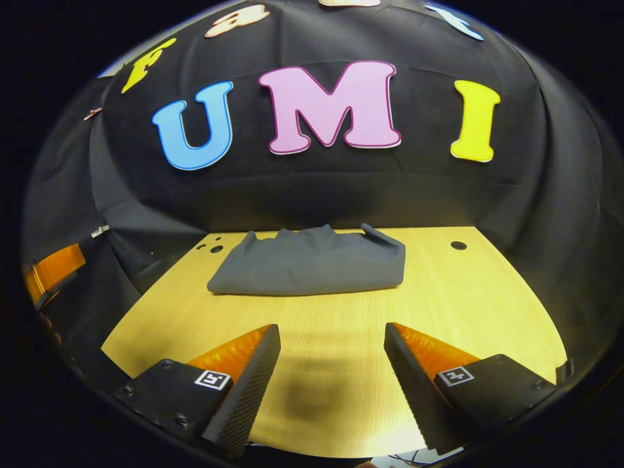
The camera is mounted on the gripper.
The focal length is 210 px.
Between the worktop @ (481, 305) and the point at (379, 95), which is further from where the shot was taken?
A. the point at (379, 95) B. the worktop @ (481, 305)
A

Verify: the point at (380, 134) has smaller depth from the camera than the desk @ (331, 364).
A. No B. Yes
A

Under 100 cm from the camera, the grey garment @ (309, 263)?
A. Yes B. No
A

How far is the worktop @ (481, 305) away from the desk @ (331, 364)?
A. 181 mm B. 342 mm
B

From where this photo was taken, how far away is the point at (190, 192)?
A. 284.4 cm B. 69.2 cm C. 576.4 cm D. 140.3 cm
B

